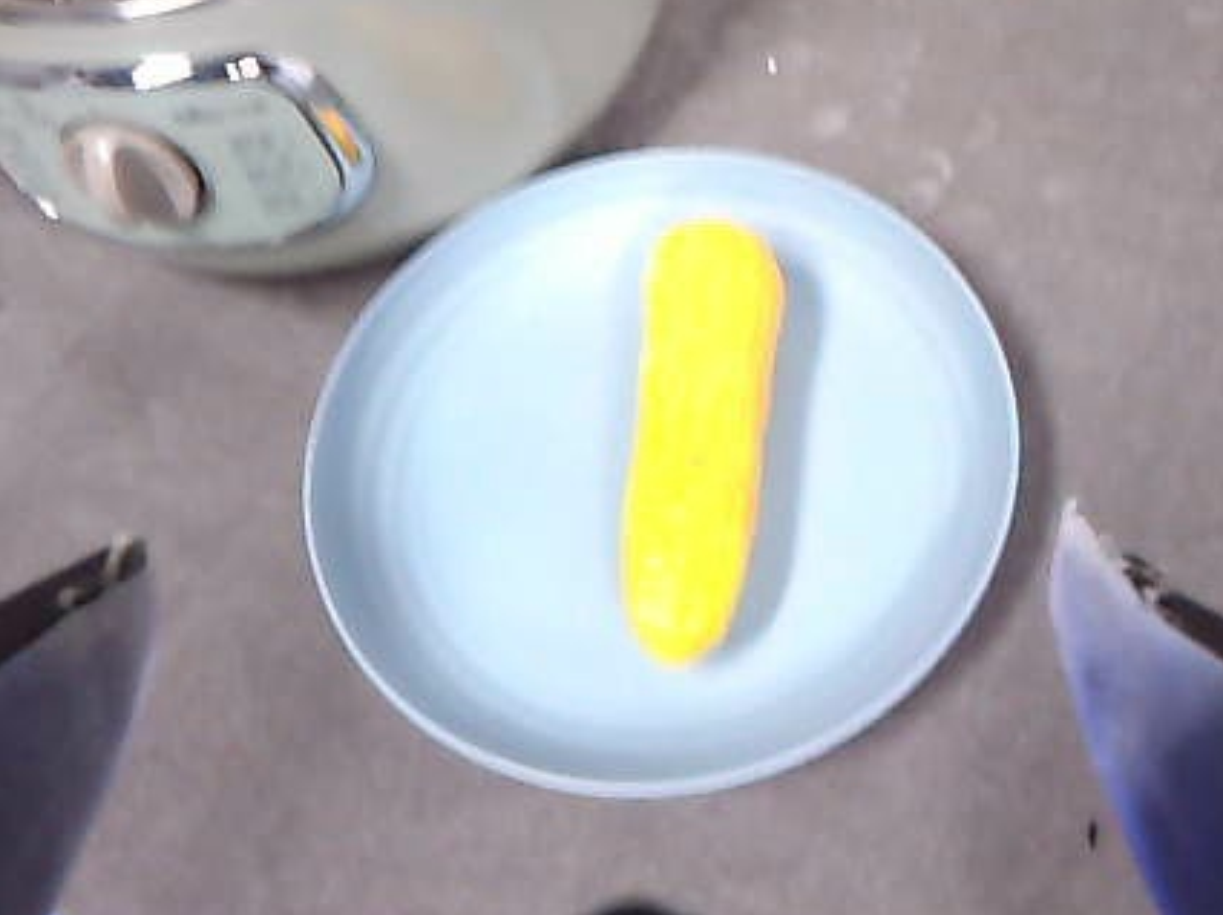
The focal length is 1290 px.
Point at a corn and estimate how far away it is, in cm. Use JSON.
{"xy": [700, 433], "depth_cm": 34.7}
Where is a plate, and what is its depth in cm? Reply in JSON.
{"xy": [490, 499], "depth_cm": 38.0}
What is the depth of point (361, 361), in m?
0.397
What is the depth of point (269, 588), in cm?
38.4
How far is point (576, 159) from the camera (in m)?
0.456
